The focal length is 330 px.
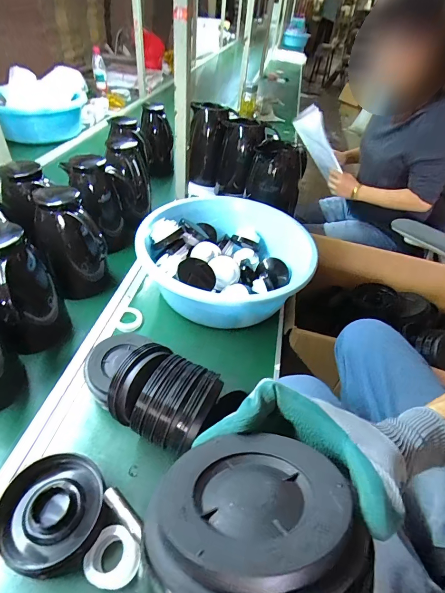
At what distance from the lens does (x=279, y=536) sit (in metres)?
0.164

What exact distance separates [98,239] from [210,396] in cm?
37.1

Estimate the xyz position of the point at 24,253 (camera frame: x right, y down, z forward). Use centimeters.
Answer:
(-32.5, -7.1, 54.1)

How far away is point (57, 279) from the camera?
2.269ft

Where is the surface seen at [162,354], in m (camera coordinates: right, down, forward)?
(-0.089, 0.086, 0.490)

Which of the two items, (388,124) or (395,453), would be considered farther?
(388,124)

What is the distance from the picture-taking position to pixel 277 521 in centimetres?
17.4

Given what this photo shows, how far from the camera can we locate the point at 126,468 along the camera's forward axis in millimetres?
482

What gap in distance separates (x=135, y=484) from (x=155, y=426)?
0.306ft

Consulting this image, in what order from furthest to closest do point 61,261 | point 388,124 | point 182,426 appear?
point 388,124, point 61,261, point 182,426

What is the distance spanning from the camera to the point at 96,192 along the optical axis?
77.5cm

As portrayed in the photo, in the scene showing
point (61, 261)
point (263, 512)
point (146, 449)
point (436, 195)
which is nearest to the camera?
point (263, 512)

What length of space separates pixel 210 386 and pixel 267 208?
1.689 feet

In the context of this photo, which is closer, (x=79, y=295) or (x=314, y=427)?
(x=314, y=427)

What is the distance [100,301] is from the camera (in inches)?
29.93

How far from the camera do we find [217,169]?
1.211 metres

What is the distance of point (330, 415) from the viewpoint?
257 millimetres

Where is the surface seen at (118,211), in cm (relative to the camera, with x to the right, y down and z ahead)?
(-26.3, -21.4, 83.3)

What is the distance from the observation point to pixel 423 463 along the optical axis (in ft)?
0.890

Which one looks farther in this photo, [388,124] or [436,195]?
[436,195]

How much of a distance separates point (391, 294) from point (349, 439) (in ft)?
2.755

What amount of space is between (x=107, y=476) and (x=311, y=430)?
0.355 meters

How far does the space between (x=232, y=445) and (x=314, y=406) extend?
0.072 m
